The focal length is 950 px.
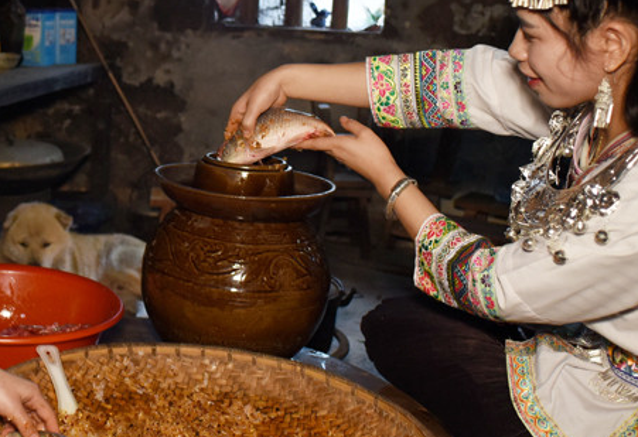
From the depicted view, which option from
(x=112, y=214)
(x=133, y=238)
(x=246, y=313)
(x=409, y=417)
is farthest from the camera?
(x=112, y=214)

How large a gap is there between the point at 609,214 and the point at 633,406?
378mm

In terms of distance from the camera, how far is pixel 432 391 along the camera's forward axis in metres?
2.20

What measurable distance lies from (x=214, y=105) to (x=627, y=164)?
4.12 meters

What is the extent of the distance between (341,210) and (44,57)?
6.48 ft

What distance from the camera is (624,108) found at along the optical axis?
1.80 m

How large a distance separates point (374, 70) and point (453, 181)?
3.22 meters

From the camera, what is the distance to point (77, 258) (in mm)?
4006

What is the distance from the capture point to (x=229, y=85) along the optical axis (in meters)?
5.61

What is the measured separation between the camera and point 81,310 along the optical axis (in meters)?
2.13

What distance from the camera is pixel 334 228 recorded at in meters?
5.78

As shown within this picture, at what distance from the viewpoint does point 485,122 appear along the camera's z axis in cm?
240

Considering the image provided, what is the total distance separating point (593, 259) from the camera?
1.72 m

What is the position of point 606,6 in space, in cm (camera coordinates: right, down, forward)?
(50, -37, 173)

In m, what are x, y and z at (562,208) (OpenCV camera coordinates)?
(0.45, -0.02, 1.82)

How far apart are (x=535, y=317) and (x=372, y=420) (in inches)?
15.4

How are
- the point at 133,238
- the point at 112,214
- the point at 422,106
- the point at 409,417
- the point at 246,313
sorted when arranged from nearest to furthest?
1. the point at 409,417
2. the point at 246,313
3. the point at 422,106
4. the point at 133,238
5. the point at 112,214

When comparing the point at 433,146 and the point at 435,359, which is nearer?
the point at 435,359

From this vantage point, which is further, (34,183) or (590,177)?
(34,183)

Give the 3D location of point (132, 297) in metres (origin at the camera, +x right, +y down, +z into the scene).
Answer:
(-0.78, 0.33, 3.88)

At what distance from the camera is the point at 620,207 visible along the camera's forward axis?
173 centimetres

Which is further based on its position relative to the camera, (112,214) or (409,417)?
(112,214)

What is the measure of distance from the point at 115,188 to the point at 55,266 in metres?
2.05
